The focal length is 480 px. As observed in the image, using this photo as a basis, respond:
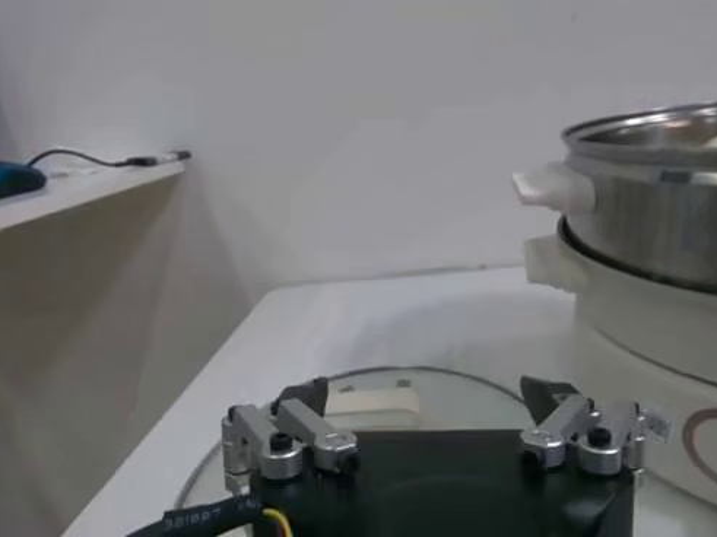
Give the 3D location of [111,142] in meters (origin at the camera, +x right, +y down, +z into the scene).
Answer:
(-0.360, -0.185, 0.737)

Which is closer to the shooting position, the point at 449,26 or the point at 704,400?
the point at 704,400

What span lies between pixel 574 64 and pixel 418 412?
1.695 ft

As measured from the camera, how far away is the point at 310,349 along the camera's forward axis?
0.570 meters

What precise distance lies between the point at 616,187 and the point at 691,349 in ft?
0.325

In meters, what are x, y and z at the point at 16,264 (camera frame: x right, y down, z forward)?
(-0.556, -0.005, 0.828)

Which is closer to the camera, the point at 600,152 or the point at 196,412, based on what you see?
the point at 600,152

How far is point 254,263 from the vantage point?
2.530 feet

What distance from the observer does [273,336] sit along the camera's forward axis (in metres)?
0.620

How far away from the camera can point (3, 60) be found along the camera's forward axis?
0.720 metres

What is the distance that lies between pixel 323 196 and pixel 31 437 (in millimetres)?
758

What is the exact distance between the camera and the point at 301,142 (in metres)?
0.697

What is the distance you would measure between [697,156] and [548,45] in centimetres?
45.0

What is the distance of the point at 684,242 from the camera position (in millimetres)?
236

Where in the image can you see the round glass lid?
(367, 397)

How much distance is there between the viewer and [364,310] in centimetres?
65.2

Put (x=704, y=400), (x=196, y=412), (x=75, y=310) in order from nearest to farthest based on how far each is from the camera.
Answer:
(x=704, y=400) → (x=196, y=412) → (x=75, y=310)

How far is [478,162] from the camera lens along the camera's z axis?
0.668 meters
